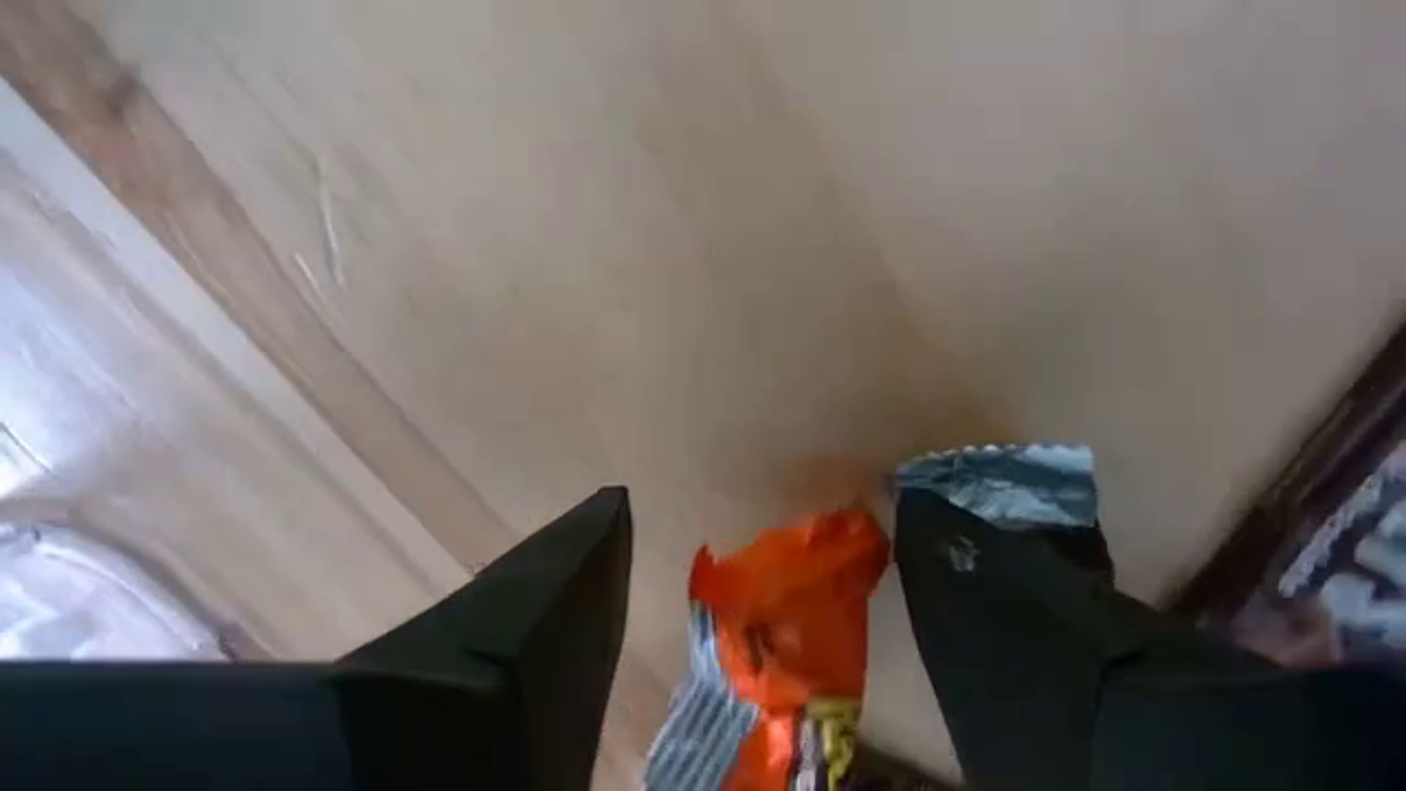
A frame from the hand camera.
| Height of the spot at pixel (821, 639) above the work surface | 2.2 cm |
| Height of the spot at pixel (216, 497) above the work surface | 0.0 cm |
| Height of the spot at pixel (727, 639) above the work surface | 2.3 cm |
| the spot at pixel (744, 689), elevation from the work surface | 2.5 cm |
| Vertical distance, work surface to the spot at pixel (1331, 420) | 0.0 cm |
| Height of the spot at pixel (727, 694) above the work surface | 2.4 cm |
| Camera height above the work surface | 10.5 cm |
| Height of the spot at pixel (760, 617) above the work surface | 2.3 cm |
